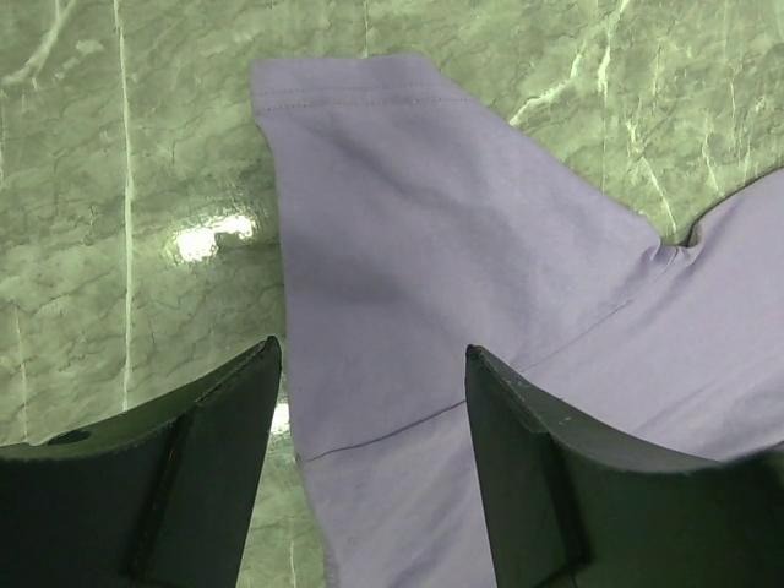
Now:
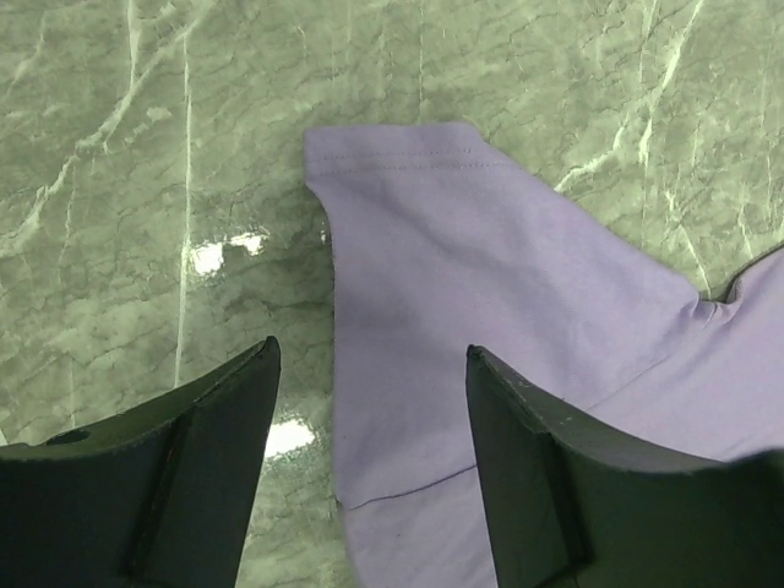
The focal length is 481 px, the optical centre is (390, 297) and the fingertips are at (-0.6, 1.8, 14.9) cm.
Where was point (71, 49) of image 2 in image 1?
out of view
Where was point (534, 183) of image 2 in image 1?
[489, 118]
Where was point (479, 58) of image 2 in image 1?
out of view
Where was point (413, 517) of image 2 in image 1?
[373, 467]
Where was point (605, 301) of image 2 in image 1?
[565, 244]
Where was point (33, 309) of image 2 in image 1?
out of view
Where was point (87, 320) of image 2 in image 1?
[30, 267]
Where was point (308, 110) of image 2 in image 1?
[248, 42]
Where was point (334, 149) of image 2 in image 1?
[282, 82]
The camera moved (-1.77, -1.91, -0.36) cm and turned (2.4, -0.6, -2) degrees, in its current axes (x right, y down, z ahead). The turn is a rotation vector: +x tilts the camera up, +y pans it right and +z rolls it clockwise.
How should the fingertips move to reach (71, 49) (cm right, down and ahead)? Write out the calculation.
Same point in image 1: out of view, so can't triangulate
Estimated depth ≈ 18.4 cm
Right of the camera ≈ -12.4 cm
Down from the camera ≈ -9.6 cm
Offset = (right, down, depth) - fingertips = (-12.4, -9.6, 18.4) - (-0.6, 1.8, 14.9) = (-11.8, -11.4, 3.5) cm
Would the fingertips close on that exact spot? no
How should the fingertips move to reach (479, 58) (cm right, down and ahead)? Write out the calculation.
Same point in image 1: out of view, so can't triangulate
Estimated depth ≈ 21.7 cm
Right of the camera = (x - centre x) × depth / focal length = (479 - 390) × 21.7 / 481 = 4.0 cm
Down from the camera = (y - centre y) × depth / focal length = (58 - 297) × 21.7 / 481 = -10.8 cm
Offset = (right, down, depth) - fingertips = (4.0, -10.8, 21.7) - (-0.6, 1.8, 14.9) = (4.6, -12.6, 6.8) cm
Would the fingertips close on that exact spot? no
